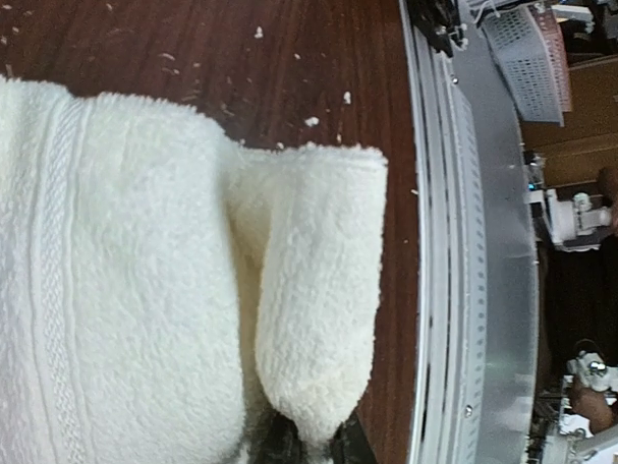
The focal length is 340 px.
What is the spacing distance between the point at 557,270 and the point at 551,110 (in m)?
0.443

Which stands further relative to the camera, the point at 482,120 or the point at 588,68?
the point at 588,68

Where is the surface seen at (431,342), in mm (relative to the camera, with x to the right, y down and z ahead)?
(71, 64, 183)

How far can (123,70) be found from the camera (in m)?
0.077

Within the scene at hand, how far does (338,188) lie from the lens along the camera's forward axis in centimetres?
6.7

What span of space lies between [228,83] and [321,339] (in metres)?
0.083

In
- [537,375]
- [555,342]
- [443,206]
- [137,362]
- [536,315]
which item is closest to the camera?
[137,362]

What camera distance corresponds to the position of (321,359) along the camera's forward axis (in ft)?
0.225

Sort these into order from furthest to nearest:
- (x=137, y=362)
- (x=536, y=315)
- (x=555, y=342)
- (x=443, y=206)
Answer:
(x=555, y=342)
(x=536, y=315)
(x=443, y=206)
(x=137, y=362)

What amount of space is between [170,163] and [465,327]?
0.224 metres

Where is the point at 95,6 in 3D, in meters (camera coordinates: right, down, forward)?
(-0.060, -0.064, 0.070)

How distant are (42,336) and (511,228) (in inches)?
18.38

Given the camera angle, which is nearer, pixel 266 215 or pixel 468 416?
pixel 266 215

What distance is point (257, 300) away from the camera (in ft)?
0.259

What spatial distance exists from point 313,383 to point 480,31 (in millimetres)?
668

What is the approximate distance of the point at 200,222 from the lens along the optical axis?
0.071 metres

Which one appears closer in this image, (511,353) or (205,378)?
(205,378)

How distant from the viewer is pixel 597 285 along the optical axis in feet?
2.285

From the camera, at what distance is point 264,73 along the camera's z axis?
0.114 m

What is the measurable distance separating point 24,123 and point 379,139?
0.150m

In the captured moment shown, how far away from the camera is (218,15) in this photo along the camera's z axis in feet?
0.333

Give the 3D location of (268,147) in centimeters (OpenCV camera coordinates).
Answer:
(-1.4, -2.8, 11.2)

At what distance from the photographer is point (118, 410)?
0.059 m
